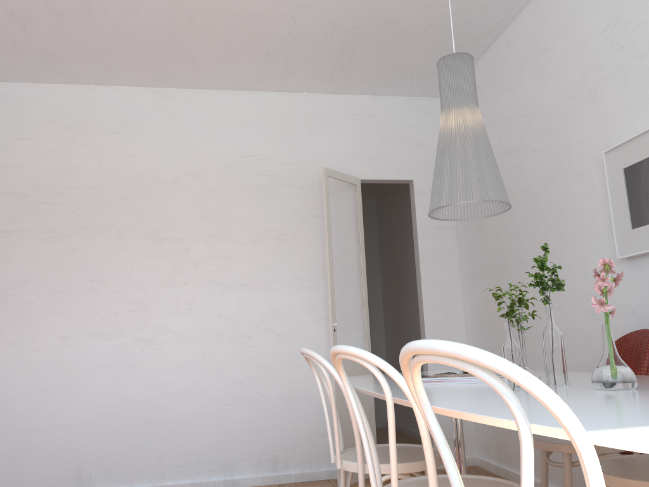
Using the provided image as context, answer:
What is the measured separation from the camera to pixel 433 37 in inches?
147

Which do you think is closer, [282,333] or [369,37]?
[369,37]

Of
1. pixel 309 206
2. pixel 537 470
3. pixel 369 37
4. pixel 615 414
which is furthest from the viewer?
pixel 309 206

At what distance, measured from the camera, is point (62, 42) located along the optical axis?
3.58 meters

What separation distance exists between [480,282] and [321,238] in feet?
4.00

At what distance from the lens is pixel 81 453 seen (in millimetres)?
3718

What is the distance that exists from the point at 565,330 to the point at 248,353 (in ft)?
6.93

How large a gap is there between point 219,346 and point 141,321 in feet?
1.87

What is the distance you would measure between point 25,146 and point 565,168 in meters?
3.58

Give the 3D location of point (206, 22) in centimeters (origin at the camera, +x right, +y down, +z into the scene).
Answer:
(-72, -141, 344)

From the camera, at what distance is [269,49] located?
149 inches

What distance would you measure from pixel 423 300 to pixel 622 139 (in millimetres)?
2018

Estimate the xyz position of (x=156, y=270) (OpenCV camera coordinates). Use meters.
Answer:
(-1.20, 0.12, 4.01)

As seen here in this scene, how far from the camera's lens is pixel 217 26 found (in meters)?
3.49

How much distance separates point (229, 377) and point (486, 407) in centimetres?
301

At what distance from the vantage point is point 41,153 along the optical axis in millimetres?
4004

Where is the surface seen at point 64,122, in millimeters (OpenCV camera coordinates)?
(-1881, -951, 4073)

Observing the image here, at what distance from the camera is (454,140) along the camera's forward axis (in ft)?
6.52

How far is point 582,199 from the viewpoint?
2.93m

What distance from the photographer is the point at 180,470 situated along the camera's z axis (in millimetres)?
3810

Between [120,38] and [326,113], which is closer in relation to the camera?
[120,38]

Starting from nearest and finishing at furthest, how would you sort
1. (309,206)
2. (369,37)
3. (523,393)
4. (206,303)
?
(523,393)
(369,37)
(206,303)
(309,206)

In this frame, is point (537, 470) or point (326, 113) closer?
point (537, 470)
